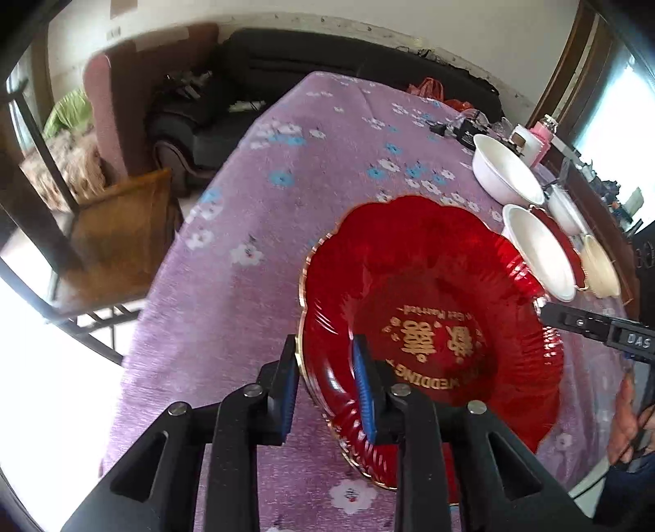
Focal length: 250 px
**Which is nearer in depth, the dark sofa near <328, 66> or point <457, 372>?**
Point <457, 372>

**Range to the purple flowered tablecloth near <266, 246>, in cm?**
17.4 centimetres

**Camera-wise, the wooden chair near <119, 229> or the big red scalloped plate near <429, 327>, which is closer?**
The big red scalloped plate

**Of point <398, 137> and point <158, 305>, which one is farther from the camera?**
Point <398, 137>

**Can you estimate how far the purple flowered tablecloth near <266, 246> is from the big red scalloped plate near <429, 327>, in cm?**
13.2 centimetres

